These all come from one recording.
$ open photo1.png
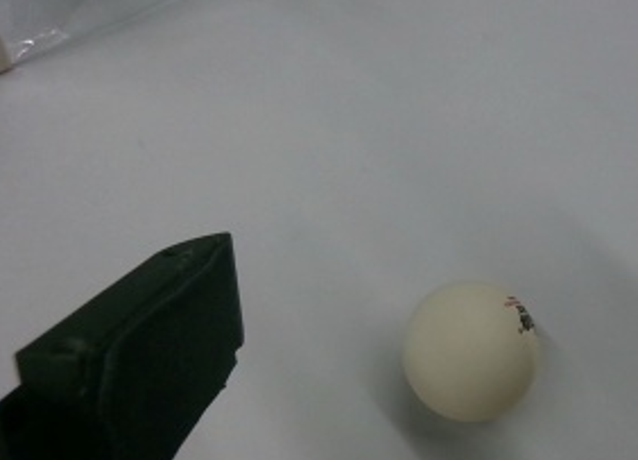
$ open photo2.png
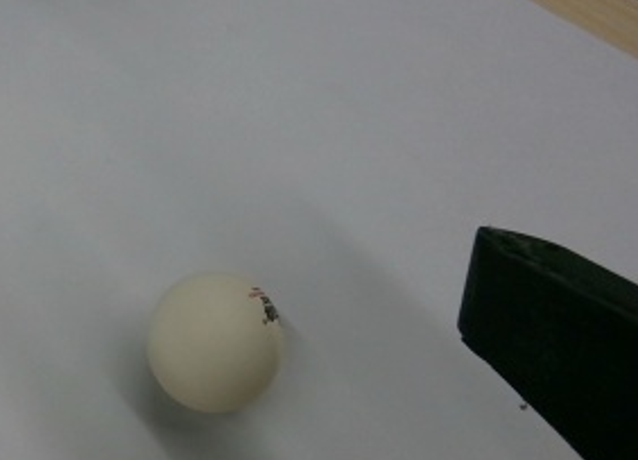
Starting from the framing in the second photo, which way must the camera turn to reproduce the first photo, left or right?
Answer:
left
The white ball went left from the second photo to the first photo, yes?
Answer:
no
